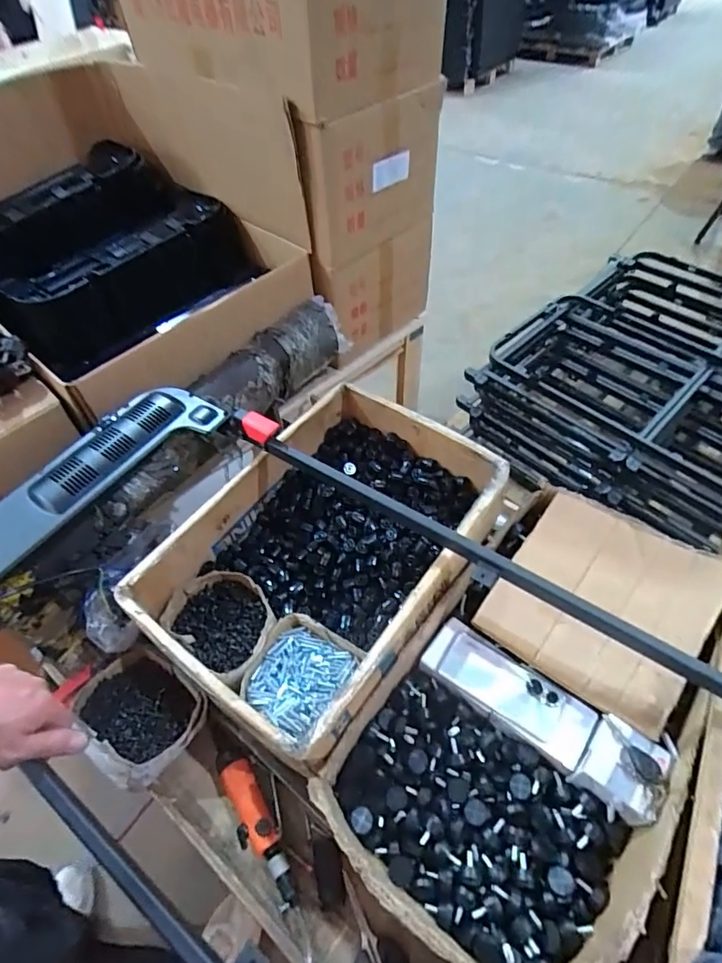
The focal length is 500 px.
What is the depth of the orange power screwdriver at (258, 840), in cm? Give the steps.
Edges: (235, 755), (285, 907)
Real size across the view ≈ 21.2 cm
Size in pixels = sqrt((285 - 235)^2 + (907 - 755)^2) = 160 px
Distance from the camera = focal length * real size / size in pixels = 500 * 21.2 / 160 = 66.2 cm
